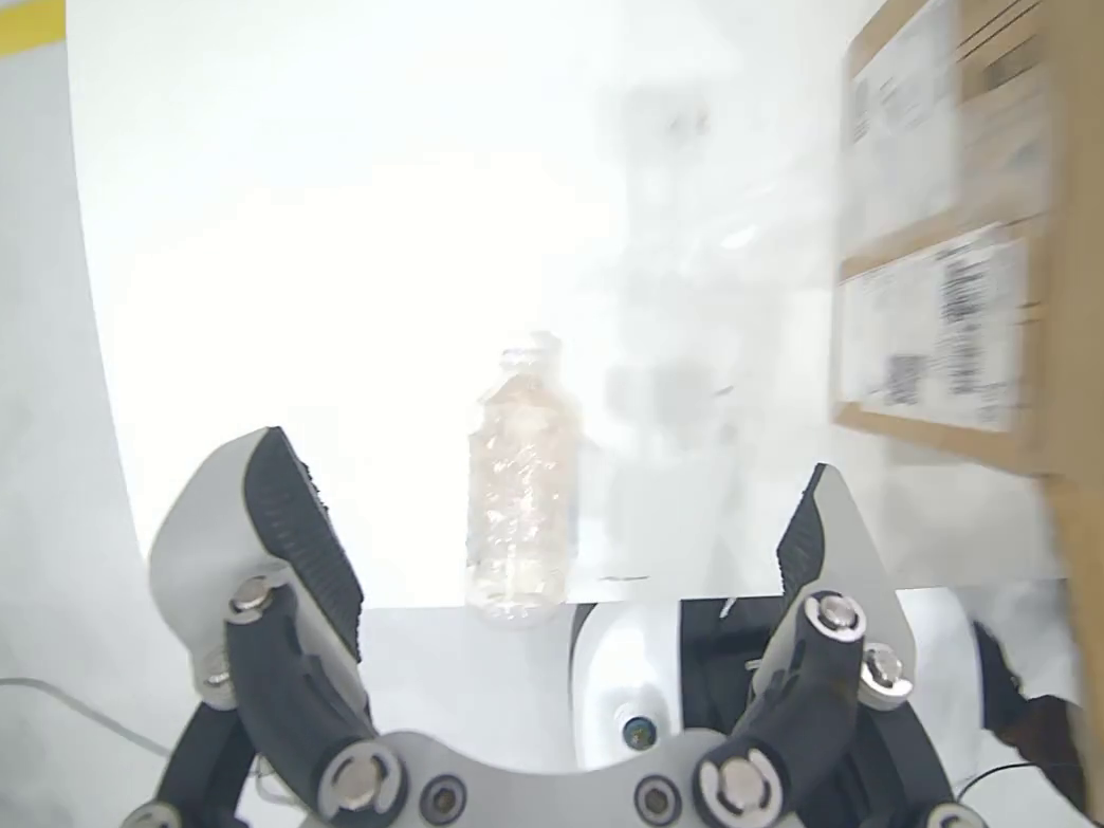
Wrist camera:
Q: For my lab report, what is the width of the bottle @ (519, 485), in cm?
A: about 7.0 cm
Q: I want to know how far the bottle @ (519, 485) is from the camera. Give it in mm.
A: about 302 mm
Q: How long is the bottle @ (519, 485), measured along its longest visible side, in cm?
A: about 17.7 cm
